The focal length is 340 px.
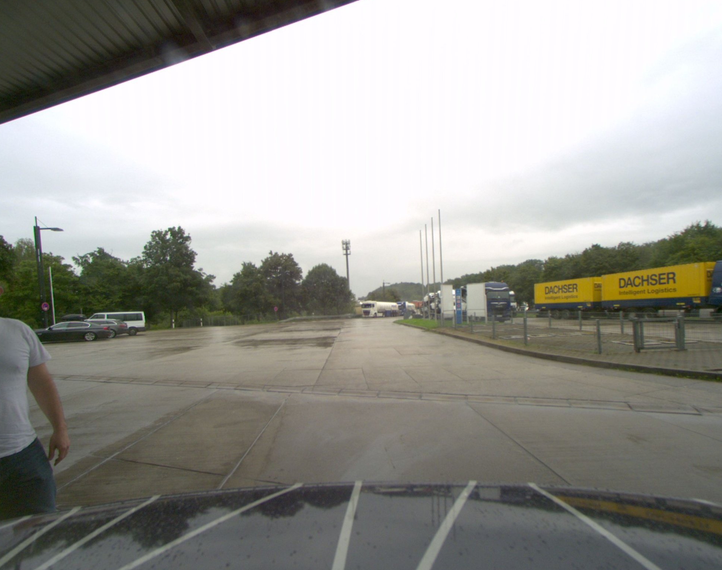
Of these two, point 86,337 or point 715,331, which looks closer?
point 715,331

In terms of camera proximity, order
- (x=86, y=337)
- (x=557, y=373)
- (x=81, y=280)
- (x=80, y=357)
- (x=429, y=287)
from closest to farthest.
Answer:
(x=557, y=373) → (x=80, y=357) → (x=86, y=337) → (x=429, y=287) → (x=81, y=280)

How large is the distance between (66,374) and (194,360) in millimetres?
3422

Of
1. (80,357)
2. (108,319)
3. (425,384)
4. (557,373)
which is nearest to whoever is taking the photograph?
(425,384)

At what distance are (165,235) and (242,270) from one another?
17020 millimetres

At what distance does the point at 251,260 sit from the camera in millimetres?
56099

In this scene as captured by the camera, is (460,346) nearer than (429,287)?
Yes

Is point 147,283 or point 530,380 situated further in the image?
point 147,283

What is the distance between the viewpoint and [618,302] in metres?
27.9

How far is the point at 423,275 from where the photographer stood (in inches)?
1450

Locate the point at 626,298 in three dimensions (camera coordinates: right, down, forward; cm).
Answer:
(2130, 116, 2735)

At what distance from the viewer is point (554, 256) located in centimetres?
5935

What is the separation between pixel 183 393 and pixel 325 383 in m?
3.02

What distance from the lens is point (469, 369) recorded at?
353 inches

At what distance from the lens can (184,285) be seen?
4192 cm

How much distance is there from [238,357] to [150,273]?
34623 millimetres

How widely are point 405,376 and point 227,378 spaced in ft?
14.6

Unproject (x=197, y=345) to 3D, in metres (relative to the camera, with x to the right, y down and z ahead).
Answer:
(-8.82, 3.26, 17.87)

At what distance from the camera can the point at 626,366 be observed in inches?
308

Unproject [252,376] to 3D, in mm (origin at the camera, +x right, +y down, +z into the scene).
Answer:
(-2819, 2373, 8551)

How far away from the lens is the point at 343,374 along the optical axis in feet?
28.2

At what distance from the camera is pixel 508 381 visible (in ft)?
23.7

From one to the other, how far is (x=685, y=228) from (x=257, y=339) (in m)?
50.9
